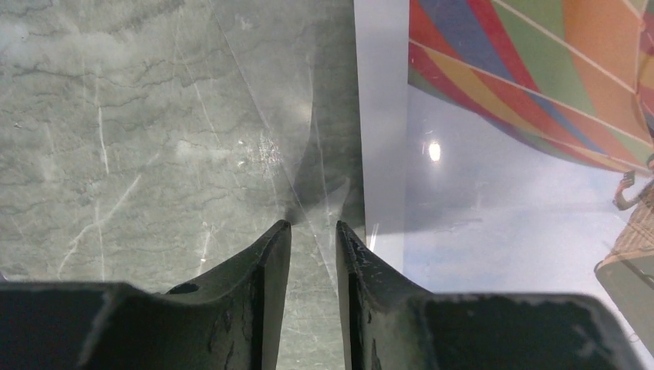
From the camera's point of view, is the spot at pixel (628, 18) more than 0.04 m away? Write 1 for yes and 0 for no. 1
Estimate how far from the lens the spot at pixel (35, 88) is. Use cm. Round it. Approximately 13 cm
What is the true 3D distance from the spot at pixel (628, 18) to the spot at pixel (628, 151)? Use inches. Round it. Approximately 2 in
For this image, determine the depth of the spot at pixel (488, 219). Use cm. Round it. Approximately 15 cm
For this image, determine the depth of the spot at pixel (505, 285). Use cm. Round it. Approximately 17 cm
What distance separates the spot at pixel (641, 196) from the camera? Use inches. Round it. Approximately 5 in
